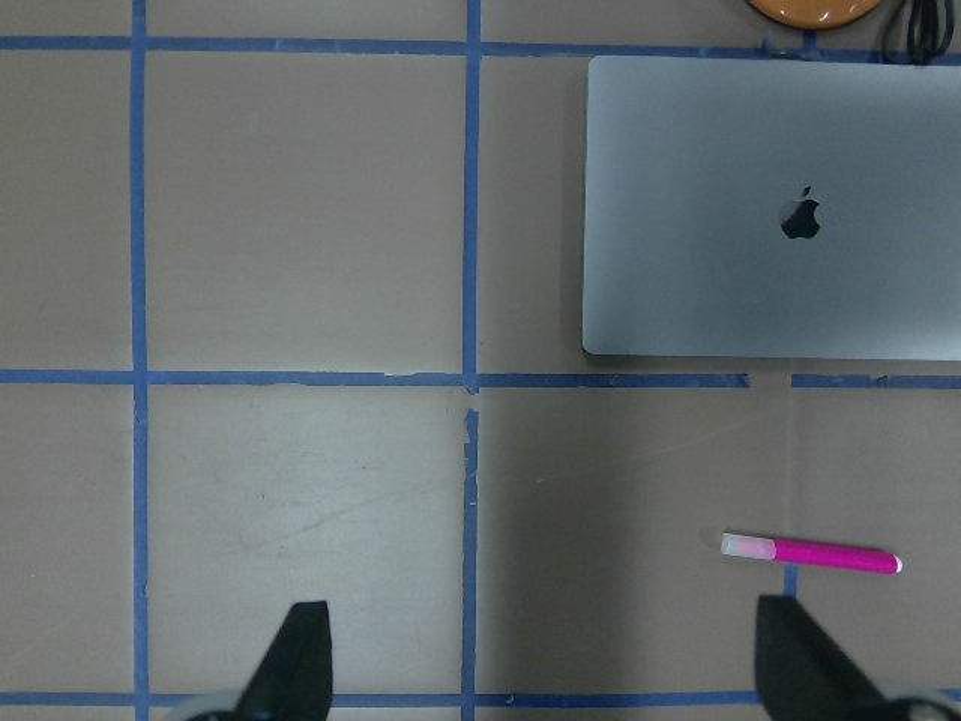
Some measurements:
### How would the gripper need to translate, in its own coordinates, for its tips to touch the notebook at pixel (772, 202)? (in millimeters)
192 mm to the right / 134 mm up / 360 mm forward

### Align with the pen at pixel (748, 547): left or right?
Right

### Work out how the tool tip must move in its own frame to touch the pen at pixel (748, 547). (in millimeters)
179 mm to the right / 117 mm down / 342 mm forward

